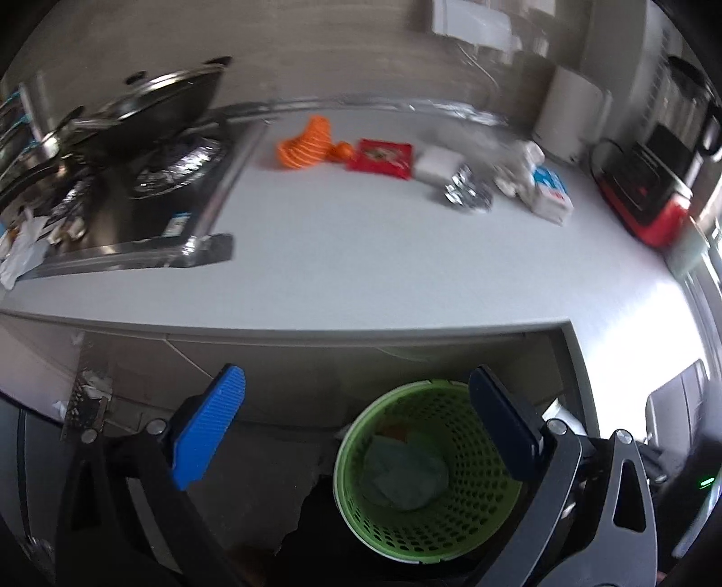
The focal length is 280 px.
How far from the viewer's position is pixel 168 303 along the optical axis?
24.5 centimetres

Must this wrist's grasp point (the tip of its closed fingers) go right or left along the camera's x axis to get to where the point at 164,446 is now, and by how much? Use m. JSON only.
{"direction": "left", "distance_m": 0.054}

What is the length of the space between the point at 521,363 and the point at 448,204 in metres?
0.25

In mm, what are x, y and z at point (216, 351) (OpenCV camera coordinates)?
(-165, 68, 296)

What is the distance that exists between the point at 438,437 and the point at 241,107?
0.89 meters

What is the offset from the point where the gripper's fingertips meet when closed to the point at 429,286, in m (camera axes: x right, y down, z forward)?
(0.072, -0.042, 0.133)

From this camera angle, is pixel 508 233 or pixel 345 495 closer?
pixel 345 495

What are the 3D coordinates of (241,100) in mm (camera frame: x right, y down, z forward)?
(-283, -480, 524)

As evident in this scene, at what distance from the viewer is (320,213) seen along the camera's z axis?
322 mm

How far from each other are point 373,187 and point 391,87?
1.277 feet

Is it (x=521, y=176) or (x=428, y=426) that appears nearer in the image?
(x=521, y=176)

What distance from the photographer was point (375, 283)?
0.866ft

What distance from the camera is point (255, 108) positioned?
53.9 centimetres

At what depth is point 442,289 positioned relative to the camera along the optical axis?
26.3 centimetres

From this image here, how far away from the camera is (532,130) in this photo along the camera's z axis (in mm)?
561

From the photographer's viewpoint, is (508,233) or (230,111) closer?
(508,233)

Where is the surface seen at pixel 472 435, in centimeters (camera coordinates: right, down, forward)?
(20.3, 24.6, 40.8)

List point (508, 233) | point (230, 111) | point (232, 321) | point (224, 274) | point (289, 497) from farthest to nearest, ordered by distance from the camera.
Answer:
point (289, 497) → point (230, 111) → point (508, 233) → point (224, 274) → point (232, 321)

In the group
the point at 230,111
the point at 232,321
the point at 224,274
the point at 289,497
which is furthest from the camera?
the point at 289,497

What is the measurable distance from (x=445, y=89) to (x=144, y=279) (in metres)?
0.72

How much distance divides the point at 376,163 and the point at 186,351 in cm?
37.2

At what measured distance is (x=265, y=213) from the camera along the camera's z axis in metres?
0.32

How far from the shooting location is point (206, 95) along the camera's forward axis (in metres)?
0.31

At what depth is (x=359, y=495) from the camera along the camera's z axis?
422mm

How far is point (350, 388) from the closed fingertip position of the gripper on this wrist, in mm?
321

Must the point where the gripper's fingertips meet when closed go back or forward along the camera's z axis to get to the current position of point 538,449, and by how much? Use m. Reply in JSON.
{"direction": "back", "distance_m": 0.074}

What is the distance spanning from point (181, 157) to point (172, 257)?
0.22 metres
